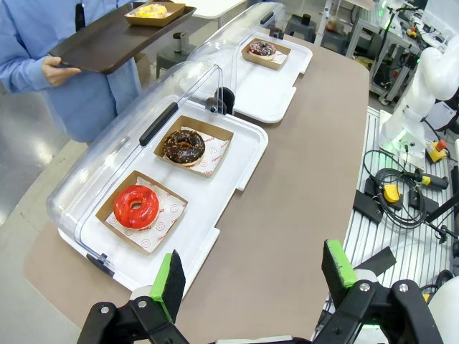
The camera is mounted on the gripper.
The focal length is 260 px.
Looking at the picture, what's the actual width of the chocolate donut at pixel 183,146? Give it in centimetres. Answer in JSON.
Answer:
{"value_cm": 9.0}
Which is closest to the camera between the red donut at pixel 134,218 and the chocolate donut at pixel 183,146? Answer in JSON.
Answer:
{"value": "red donut"}
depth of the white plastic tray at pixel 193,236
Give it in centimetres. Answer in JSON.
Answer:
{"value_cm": 48.8}
